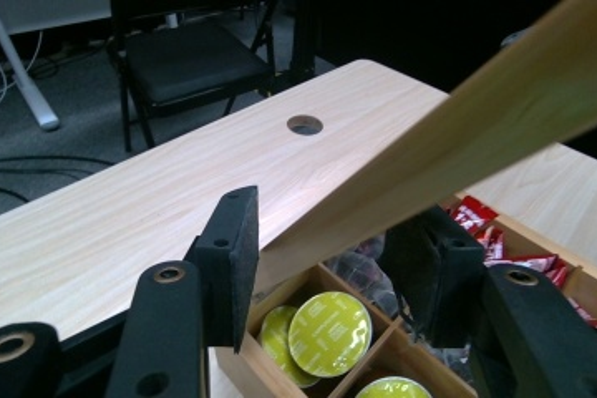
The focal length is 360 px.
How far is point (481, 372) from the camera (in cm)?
7.0
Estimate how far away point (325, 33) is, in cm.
161.4
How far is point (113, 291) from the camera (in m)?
0.303
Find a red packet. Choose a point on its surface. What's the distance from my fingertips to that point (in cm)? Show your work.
Where the fingertips would meet: pixel (324, 223), depth ≈ 11.4 cm
Red packet: pixel (473, 213), depth ≈ 27.2 cm
Ahead = object depth - fingertip depth = 27.2 - 11.4 = 15.8 cm
Right of the fingertips ≈ 12.7 cm
Down from the fingertips ≈ 0.3 cm
Distance = √(ahead² + right² + down²) = √(15.8² + 12.7² + 0.3²) = 20.3 cm
